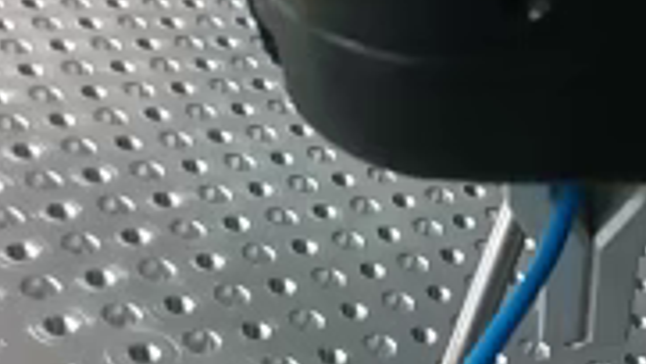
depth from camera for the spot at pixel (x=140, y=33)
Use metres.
0.391
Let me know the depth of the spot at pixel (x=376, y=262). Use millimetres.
309
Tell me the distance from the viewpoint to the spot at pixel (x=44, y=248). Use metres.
0.286
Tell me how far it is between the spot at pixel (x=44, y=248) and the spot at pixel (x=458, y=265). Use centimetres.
11.2
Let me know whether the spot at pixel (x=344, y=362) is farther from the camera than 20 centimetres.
Yes
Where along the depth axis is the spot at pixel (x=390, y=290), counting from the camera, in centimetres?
29.9
